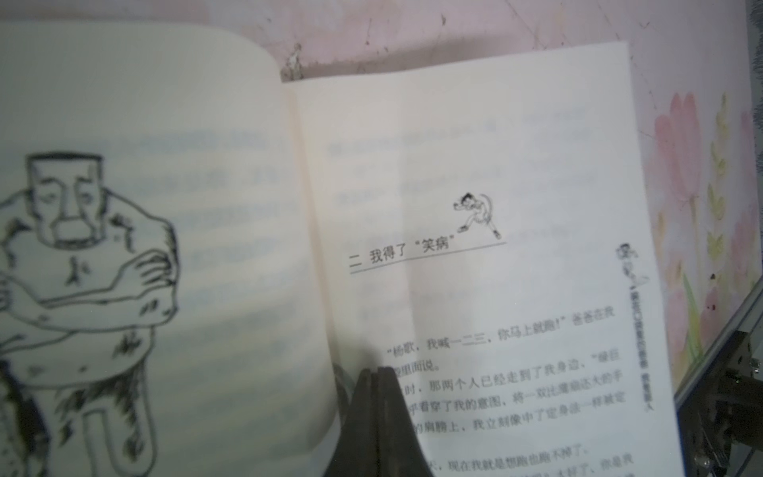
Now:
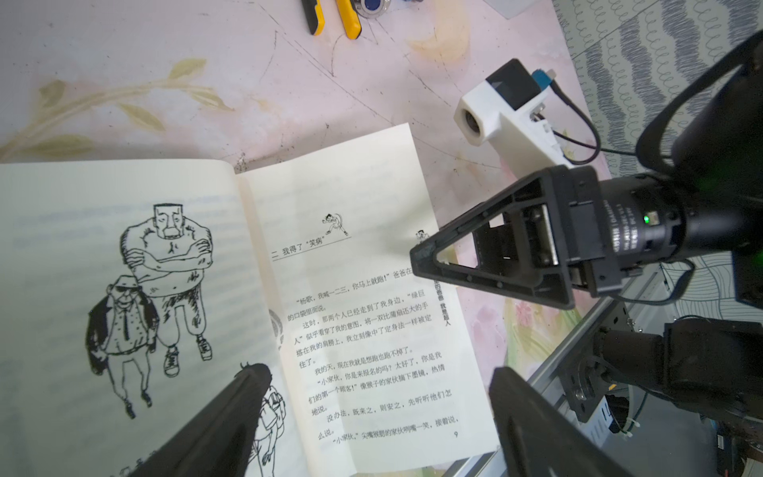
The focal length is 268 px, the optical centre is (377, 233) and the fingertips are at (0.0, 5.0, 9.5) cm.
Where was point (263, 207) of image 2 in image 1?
[339, 162]
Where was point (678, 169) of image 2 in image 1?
out of view
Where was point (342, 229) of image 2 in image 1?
[491, 227]
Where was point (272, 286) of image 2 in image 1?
[342, 320]
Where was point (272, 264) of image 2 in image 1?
[348, 279]
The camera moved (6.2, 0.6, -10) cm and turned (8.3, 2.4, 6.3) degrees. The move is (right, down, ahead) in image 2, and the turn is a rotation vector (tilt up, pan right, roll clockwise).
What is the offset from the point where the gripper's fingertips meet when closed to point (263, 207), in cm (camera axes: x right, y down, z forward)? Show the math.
In image 1: (339, 162)
Lens distortion: small
Corrected for the turn = (339, 162) rotated by (-8.3, -2.4, -6.3) degrees = (323, 207)
Parallax in x = 323 - 263 = 60 px
Pixels from centre = 323 - 377 = -54 px
Depth = (focal length * move right - pixels from centre * move ahead) / parallax = (268 * 6.2 - (-54) * (-10)) / 60 = (1661.6 - 540) / 60 = 1121.6 / 60 = 18.7 cm
Right of the camera = (x - centre x) * depth / focal length = (263 - 377) * 18.7 / 268 = -8.0 cm
Down from the camera = (y - centre y) * depth / focal length = (207 - 233) * 18.7 / 268 = -1.8 cm
From the fingertips = (right, down, depth) - fingertips = (-8.0, -1.8, 18.7) - (0.0, 5.0, 9.5) = (-8.0, -6.8, 9.2) cm
Would the fingertips close on that exact spot? no
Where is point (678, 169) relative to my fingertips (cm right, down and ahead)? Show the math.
In image 1: out of view, so can't triangulate
Estimated depth ≈ 15.7 cm
Right of the camera ≈ 17.7 cm
Down from the camera ≈ -3.5 cm
From the fingertips = (right, down, depth) - fingertips = (17.7, -3.5, 15.7) - (0.0, 5.0, 9.5) = (17.7, -8.5, 6.2) cm
Would the fingertips close on that exact spot? no
